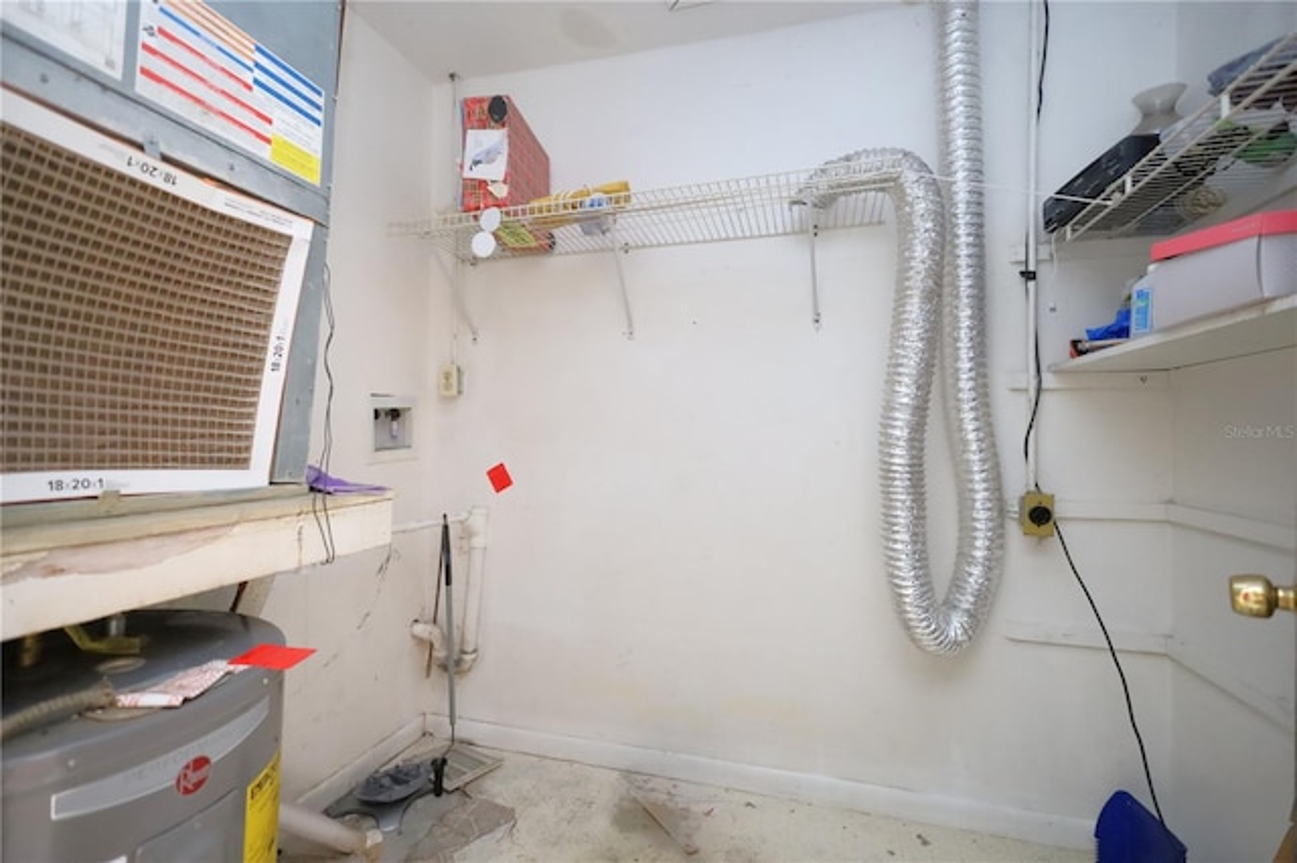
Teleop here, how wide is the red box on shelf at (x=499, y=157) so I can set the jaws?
25.3 cm
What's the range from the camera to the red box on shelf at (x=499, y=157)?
194.3 cm
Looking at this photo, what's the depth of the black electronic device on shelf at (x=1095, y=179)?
155.2 cm
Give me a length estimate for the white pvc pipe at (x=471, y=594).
61.0 cm
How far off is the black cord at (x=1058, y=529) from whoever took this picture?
188.2 cm
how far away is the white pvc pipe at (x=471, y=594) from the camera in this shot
236.3 cm
